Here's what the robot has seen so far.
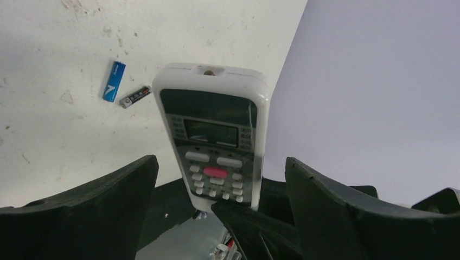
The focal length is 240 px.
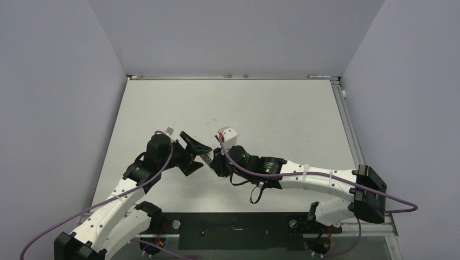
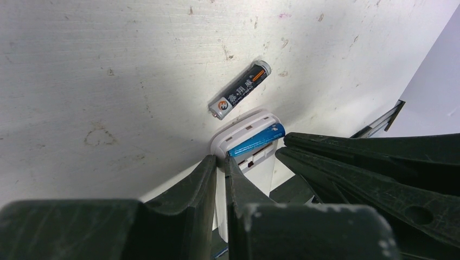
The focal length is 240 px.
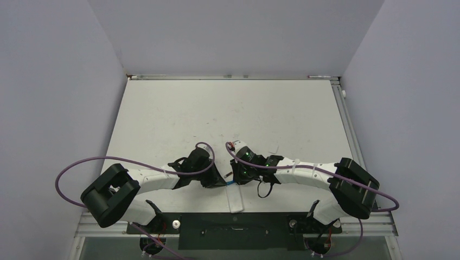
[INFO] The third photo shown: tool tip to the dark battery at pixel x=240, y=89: 5 cm
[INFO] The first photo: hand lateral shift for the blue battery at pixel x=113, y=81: 12 cm to the left
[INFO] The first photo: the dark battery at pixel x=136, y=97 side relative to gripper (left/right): Left
